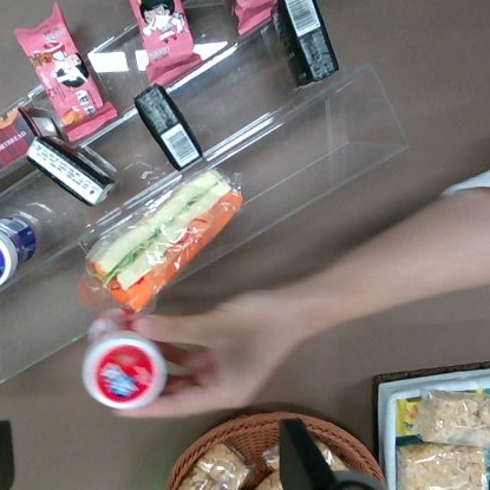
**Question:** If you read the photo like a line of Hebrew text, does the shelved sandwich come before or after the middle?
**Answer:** After

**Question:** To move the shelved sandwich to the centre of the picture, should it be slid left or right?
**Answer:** Right

